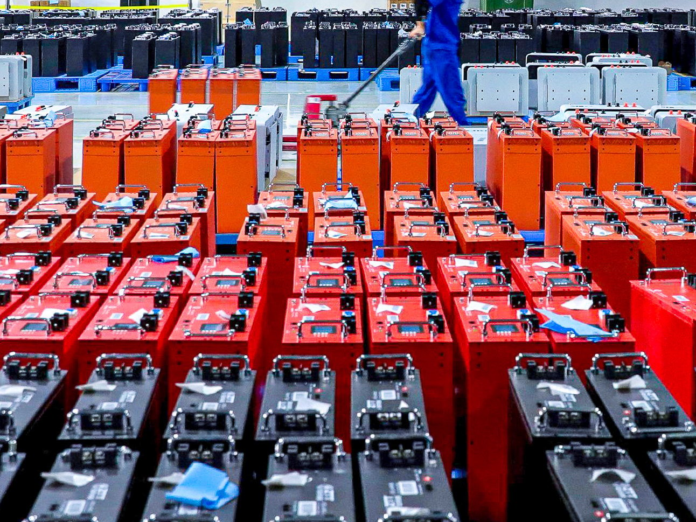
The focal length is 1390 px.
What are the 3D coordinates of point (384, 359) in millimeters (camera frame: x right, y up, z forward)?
(116, -310, 4368)

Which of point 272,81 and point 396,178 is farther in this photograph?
point 272,81

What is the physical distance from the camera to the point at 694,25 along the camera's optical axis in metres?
23.1

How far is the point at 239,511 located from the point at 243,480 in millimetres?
92

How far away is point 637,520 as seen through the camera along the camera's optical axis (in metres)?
2.84

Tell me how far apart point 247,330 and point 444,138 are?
5.33m

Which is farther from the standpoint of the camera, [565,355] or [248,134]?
[248,134]

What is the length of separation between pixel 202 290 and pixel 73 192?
9.21ft

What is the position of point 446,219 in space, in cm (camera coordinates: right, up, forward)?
(51, 21, 710)

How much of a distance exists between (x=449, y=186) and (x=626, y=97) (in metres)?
5.50

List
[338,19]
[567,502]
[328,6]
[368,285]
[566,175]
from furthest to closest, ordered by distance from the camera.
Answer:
[328,6], [338,19], [566,175], [368,285], [567,502]

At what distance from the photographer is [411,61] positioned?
20215 mm

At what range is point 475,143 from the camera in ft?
34.9

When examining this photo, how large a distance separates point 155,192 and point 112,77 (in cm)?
1100

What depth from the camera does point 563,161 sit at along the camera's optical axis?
9656 millimetres

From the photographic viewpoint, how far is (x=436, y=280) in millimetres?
6552

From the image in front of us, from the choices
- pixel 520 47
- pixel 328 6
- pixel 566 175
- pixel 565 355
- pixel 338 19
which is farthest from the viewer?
pixel 328 6

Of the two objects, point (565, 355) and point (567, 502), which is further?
point (565, 355)

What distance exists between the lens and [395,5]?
30.0 meters

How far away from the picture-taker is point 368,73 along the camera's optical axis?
20.1 m

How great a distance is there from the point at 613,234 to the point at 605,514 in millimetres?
3906

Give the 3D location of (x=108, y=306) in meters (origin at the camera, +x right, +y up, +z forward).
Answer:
(-0.86, -0.17, 5.11)

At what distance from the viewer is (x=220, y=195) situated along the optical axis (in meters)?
9.78
